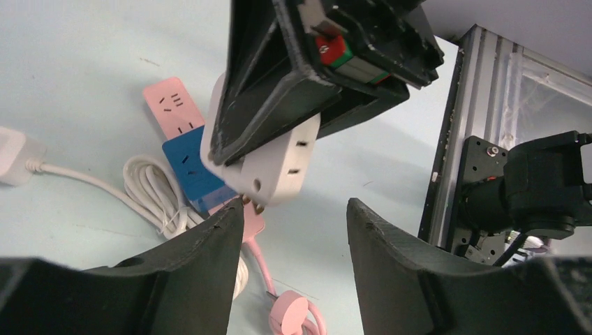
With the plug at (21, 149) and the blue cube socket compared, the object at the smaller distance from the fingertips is the blue cube socket.
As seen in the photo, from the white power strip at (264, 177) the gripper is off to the right.
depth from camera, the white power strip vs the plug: closer
